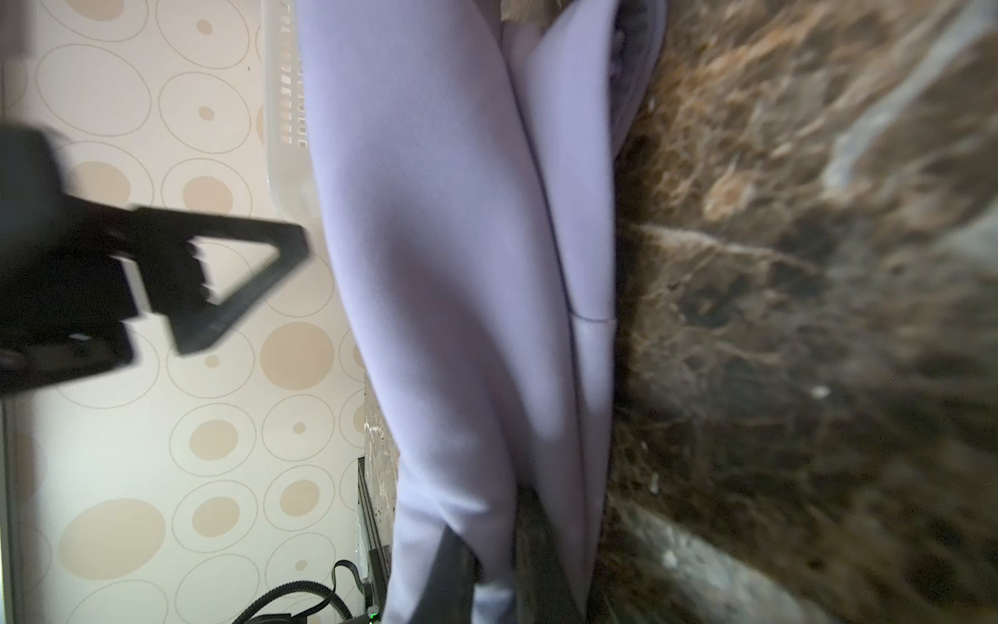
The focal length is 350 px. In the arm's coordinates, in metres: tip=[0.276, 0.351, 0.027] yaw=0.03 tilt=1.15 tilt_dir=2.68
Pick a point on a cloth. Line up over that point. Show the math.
Cloth: pixel (469, 230)
Where the gripper would land: (562, 491)
Error right in the image ≈ 0.018 m, after correcting for the viewing angle (in raw pixels, the point is left of the landing spot)
Error up in the image ≈ 0.065 m
Image right, in the arm's axes = (cos(yaw), sin(yaw)) = (cos(0.03), sin(0.03)) = (1.000, 0.030)
Image up, in the arm's axes = (-sin(yaw), cos(yaw)) = (-0.030, 1.000)
Move = error right × image right + error up × image up = 0.018 × (1.000, 0.030) + 0.065 × (-0.030, 1.000) = (0.016, 0.066) m
New position = tip + move = (0.276, 0.351) + (0.016, 0.066) = (0.292, 0.417) m
Distance to move = √(0.016² + 0.066²) = 0.068 m
Already lined up (within 0.02 m)? 0.068 ≥ 0.02, so no
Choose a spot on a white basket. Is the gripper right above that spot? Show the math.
White basket: pixel (286, 137)
Where the gripper would land: (562, 491)
Error right in the image ≈ -0.309 m
Error up in the image ≈ 0.199 m
Image right, in the arm's axes = (cos(yaw), sin(yaw)) = (cos(0.03), sin(0.03)) = (1.000, 0.030)
Image up, in the arm's axes = (-sin(yaw), cos(yaw)) = (-0.030, 1.000)
Move = error right × image right + error up × image up = -0.309 × (1.000, 0.030) + 0.199 × (-0.030, 1.000) = (-0.315, 0.190) m
New position = tip + move = (0.276, 0.351) + (-0.315, 0.190) = (-0.039, 0.541) m
Distance to move = √((-0.315)² + 0.190²) = 0.368 m
Lined up (within 0.02 m)? 0.368 ≥ 0.02, so no
